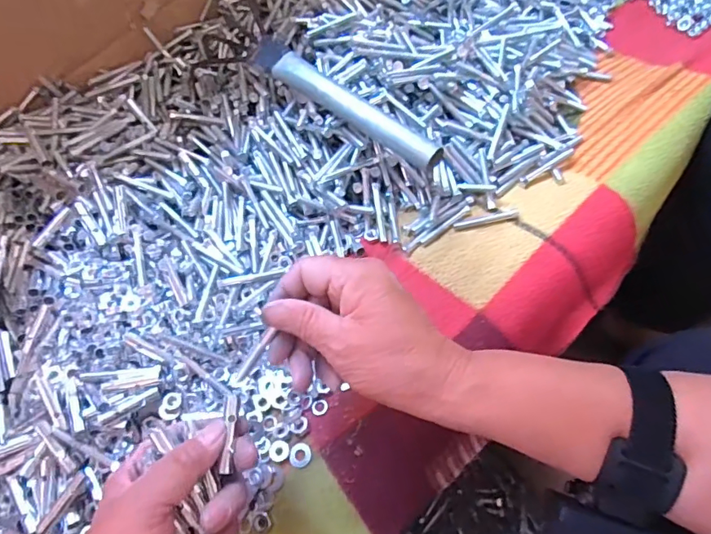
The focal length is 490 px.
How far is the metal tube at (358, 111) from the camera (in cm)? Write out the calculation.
Opposite edges: (257, 47), (435, 164)
Actual span ~ 19.1 cm
Apparent span = sqrt((435 - 257)**2 + (164 - 47)**2) = 213 px
Depth = focal length * actual span / apparent span = 490 * 19.1 / 213 = 43.9 cm
